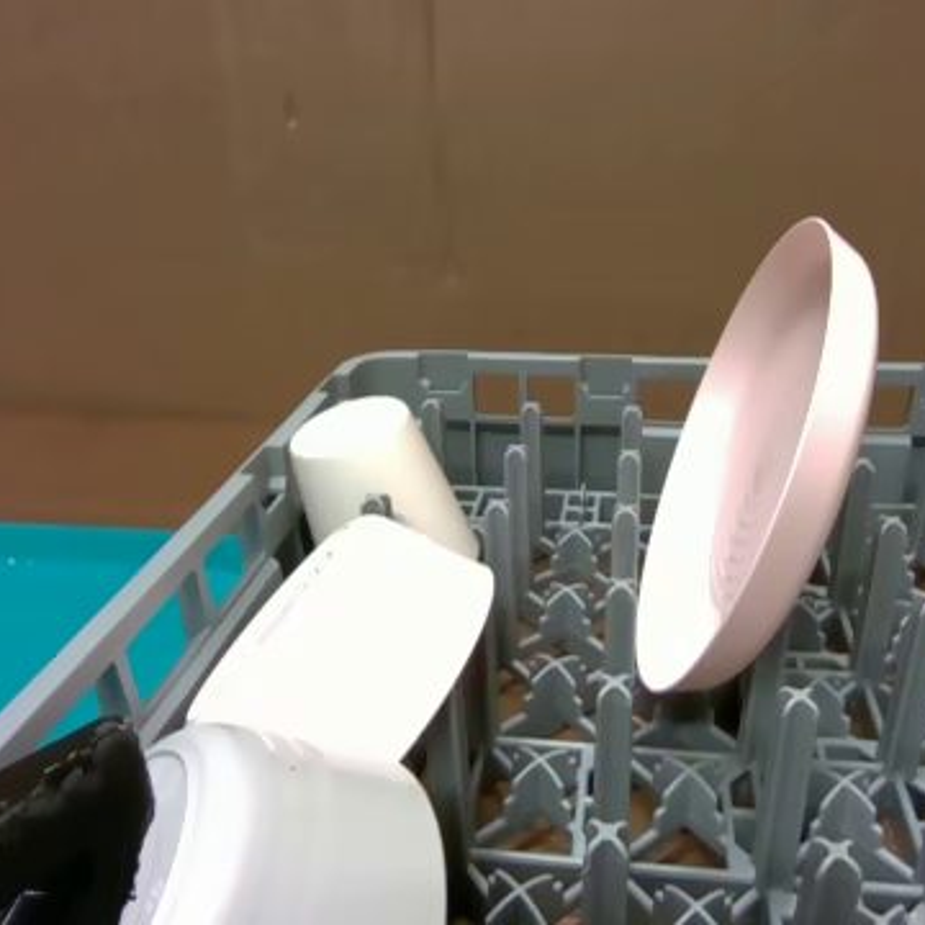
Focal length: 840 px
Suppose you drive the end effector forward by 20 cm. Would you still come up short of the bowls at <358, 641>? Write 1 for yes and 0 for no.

0

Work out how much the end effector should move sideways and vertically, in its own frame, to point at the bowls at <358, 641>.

5.8 cm to the left, 8.7 cm down.

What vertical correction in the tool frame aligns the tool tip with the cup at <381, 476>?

8.9 cm down.

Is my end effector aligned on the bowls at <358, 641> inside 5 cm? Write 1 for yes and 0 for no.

0

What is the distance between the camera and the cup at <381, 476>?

Around 36.9 cm.

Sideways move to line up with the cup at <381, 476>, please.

7.3 cm to the left.

